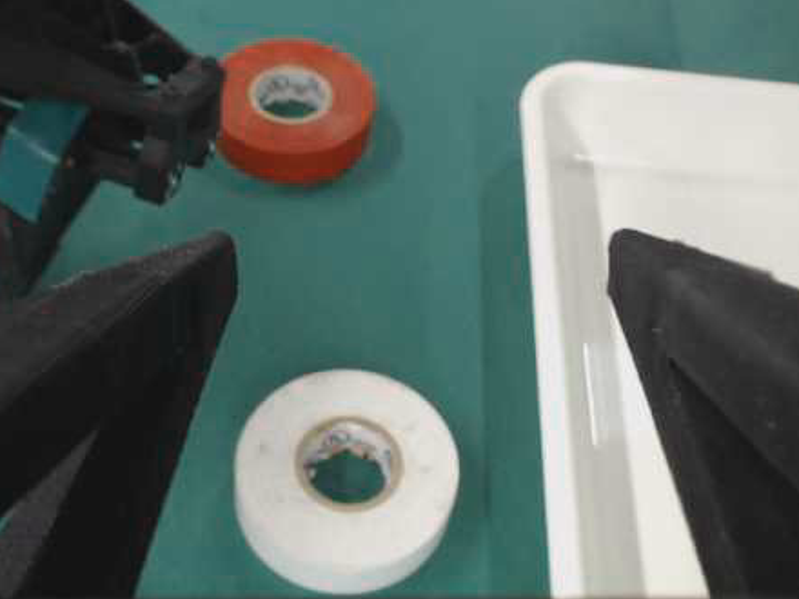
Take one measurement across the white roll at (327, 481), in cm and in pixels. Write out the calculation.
Actual size: about 7.5 cm
Edge pixels: (235, 481), (458, 481)
Size in the image = 458 - 235 = 223 px
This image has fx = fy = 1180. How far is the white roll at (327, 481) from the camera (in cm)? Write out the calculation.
Distance = focal length * actual size / size in the image = 1180 * 7.5 / 223 = 39.7 cm
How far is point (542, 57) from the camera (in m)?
0.586
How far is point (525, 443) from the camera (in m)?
0.436
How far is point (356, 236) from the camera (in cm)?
49.1
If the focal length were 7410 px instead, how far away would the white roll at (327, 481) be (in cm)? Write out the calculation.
Distance = focal length * actual size / size in the image = 7410 * 7.5 / 223 = 249.2 cm
